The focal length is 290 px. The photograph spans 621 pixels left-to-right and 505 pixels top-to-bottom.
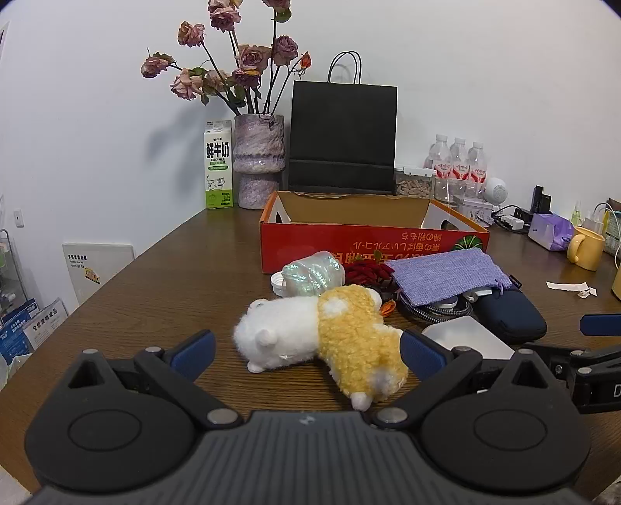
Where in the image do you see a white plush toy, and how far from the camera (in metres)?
(279, 329), 0.209 metres

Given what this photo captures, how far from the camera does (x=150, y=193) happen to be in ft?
2.734

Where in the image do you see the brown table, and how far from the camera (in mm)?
(174, 280), 369 mm

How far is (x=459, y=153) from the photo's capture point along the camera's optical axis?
0.713 meters

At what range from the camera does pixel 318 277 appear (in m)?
0.279

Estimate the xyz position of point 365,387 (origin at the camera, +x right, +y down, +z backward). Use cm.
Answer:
(3.7, 8.2, -17.1)

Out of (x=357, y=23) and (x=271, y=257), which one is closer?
(x=271, y=257)

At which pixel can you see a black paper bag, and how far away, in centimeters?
[343,136], 64.8 centimeters

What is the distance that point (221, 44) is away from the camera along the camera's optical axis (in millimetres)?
647

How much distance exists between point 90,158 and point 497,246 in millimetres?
1276

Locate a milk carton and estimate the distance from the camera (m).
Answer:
(219, 162), 0.694 m

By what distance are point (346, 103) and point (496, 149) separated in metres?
0.507

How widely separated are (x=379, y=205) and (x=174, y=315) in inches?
17.49

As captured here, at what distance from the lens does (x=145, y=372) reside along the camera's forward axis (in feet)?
0.245

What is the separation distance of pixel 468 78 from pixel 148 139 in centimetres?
100.3

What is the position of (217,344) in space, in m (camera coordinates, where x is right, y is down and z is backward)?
(-0.084, 0.079, -0.254)

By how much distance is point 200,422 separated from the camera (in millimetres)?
56

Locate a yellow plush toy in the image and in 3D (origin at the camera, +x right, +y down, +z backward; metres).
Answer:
(357, 334), at (0.034, 0.051, -0.193)

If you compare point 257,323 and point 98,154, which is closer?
point 257,323

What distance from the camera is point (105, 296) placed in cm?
31.4

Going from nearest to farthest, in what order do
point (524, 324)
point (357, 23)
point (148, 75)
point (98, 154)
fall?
1. point (524, 324)
2. point (148, 75)
3. point (357, 23)
4. point (98, 154)

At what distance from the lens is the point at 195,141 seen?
767 millimetres
